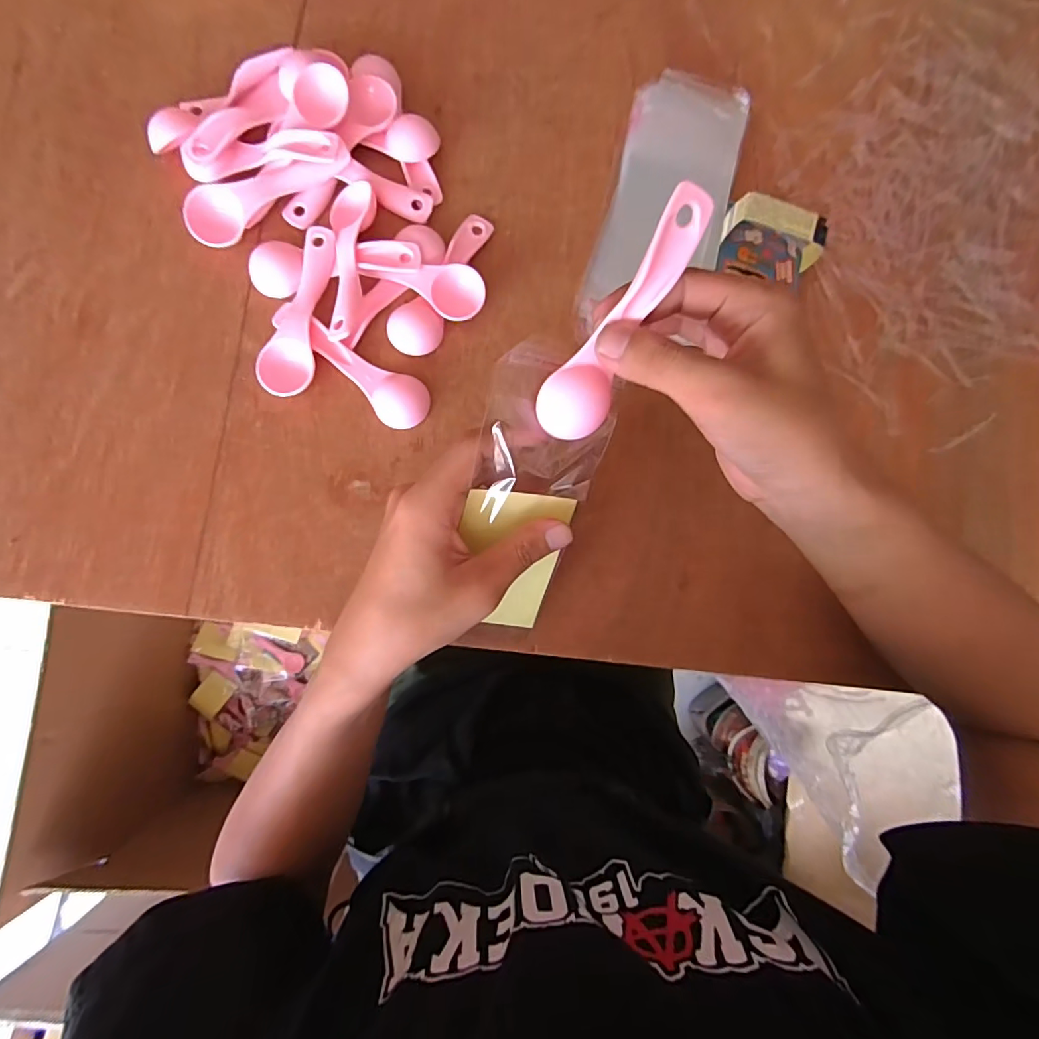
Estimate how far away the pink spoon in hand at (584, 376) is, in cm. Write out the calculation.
Edge pixels: (709, 195), (549, 435)
True size parallel to the image plane ≈ 12.5 cm
Size in the image = √((709 − 549)² + (435 − 195)²) = 288 px
Focal length ≈ 500 px
Depth = focal length × true size ÷ size in the image = 500 × 12.5 ÷ 288 = 21.7 cm
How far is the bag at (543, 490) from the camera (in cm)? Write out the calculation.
Edge pixels: (559, 353), (497, 626)
True size parallel to the image plane ≈ 15.2 cm
Size in the image = √((559 − 497)² + (626 − 353)²) = 280 px
Depth = focal length × true size ÷ size in the image = 500 × 15.2 ÷ 280 = 27.1 cm
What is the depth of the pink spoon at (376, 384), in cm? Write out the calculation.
Edge pixels: (276, 331), (428, 413)
True size parallel to the image plane ≈ 11.2 cm
Size in the image = √((428 − 276)² + (413 − 331)²) = 173 px
Depth = focal length × true size ÷ size in the image = 500 × 11.2 ÷ 173 = 32.4 cm
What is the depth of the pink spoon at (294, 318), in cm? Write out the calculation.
Edge pixels: (313, 227), (279, 397)
True size parallel to the image plane ≈ 11.3 cm
Size in the image = √((313 − 279)² + (397 − 227)²) = 173 px
Depth = focal length × true size ÷ size in the image = 500 × 11.3 ÷ 173 = 32.7 cm
